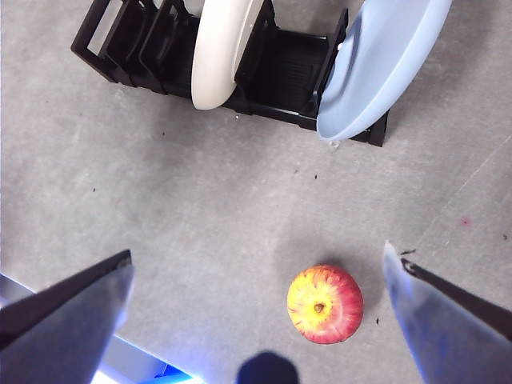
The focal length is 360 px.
The straight-line distance between the gripper tips and the apple is 5 centimeters.
